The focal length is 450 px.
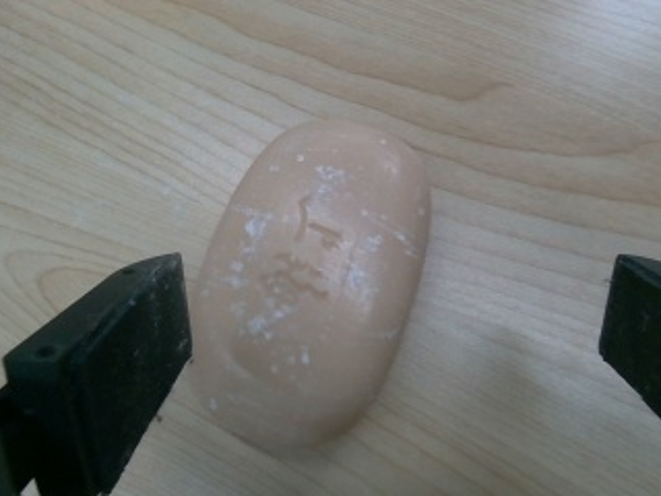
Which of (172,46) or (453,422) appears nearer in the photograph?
(453,422)

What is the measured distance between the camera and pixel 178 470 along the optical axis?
0.417ft

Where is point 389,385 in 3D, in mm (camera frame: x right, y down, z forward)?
(17, 39, 127)

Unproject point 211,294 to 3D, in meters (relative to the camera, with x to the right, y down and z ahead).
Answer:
(-0.030, 0.012, 0.116)

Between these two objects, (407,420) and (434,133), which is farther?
(434,133)

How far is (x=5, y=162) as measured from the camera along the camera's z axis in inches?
6.61

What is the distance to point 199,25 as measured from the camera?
17.8 centimetres

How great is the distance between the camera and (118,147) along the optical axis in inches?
6.45

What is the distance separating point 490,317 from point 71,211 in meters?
0.142

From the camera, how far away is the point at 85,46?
0.181m

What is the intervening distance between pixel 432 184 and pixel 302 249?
55 millimetres

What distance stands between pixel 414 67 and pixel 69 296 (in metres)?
0.139

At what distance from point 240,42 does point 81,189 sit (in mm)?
79

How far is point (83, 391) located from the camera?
63 mm

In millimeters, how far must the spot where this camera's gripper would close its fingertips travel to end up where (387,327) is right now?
13

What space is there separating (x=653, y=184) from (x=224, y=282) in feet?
0.437

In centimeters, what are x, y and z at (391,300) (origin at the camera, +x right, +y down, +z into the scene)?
(1.5, 1.3, 11.1)

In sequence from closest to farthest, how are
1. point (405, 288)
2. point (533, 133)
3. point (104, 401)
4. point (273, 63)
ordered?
point (104, 401) → point (405, 288) → point (533, 133) → point (273, 63)

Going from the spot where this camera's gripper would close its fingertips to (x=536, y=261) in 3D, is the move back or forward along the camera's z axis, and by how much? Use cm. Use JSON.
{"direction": "forward", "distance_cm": 2.0}

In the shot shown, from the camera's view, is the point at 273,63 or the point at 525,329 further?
the point at 273,63

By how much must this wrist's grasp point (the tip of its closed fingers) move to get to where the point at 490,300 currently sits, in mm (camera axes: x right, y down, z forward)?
(31, 9, 19)

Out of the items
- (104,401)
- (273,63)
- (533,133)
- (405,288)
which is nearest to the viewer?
(104,401)

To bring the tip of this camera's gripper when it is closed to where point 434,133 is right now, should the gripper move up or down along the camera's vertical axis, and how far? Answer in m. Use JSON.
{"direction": "up", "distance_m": 0.045}

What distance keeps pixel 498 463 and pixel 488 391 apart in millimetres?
18

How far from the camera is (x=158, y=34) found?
0.587 feet

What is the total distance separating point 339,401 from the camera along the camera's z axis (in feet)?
0.350

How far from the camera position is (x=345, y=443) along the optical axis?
0.405 ft
